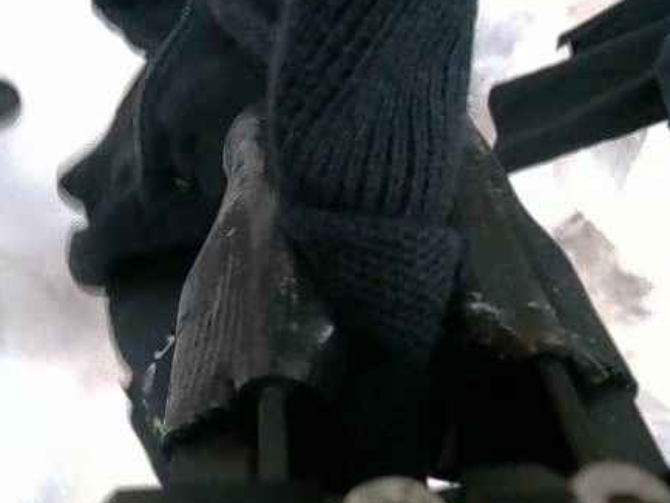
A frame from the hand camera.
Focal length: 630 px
<question>Measure the straight-line distance from the point at (70, 486) to the point at (62, 349). (in cm)</question>
<answer>17.0 cm.</answer>
<question>Measure the straight-line distance from the point at (571, 198) to the point at (604, 243). (in cm)</question>
<answer>10.0 cm.</answer>
<question>Measure the straight-line distance from the point at (639, 276) to the point at (616, 196). (in cm)</question>
<answer>14.8 cm.</answer>
<question>Check which of the point at (604, 243) and the point at (62, 349) is farther from the camera.</question>
<answer>The point at (604, 243).</answer>
<question>The point at (571, 198): how much farther than the point at (70, 486) (cm)?</question>
<answer>32.7 cm.</answer>
<question>I'd like the distance from the camera to the point at (11, 415). (in cm)</question>
<answer>73.6 cm.</answer>
<question>the depth at the point at (616, 196) (cm)?</question>
<answer>112.4 cm.</answer>
